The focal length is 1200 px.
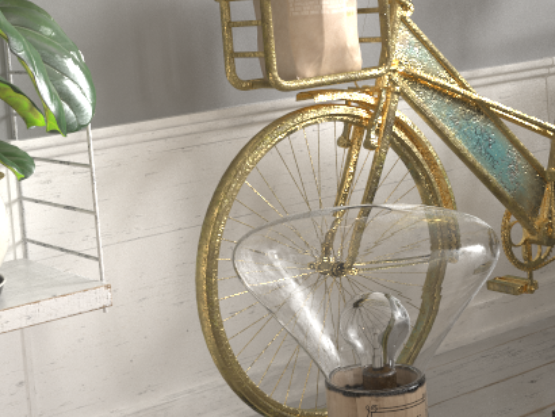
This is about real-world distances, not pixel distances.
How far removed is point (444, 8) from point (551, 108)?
0.42 metres

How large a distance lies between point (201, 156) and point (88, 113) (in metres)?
0.56

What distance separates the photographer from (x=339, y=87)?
8.18ft

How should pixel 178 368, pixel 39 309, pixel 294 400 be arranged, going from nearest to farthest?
1. pixel 39 309
2. pixel 178 368
3. pixel 294 400

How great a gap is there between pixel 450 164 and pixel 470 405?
1.88ft

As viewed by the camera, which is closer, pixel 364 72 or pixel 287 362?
pixel 364 72

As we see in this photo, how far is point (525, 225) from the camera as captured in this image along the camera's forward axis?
258 cm

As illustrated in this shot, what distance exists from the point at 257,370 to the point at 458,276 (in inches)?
26.8

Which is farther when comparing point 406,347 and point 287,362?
point 287,362

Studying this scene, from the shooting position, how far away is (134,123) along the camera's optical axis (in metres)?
2.16

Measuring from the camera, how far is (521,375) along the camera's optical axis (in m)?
2.52

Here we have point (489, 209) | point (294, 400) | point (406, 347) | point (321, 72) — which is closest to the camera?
point (406, 347)

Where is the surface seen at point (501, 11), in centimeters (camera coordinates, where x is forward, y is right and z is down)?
(277, 52, -45)

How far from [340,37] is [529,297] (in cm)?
101

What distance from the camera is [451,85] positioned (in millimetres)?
2385

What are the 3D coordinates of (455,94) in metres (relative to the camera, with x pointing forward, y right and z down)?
(2.42, 0.35, -0.23)

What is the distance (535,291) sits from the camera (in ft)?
9.48

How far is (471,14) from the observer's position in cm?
271

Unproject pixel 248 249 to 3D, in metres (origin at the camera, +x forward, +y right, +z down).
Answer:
(1.94, -0.05, 0.06)

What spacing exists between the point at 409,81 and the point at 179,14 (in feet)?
1.54

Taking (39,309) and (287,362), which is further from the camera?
(287,362)

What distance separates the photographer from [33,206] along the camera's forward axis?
6.83ft

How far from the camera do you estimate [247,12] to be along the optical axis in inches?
91.7
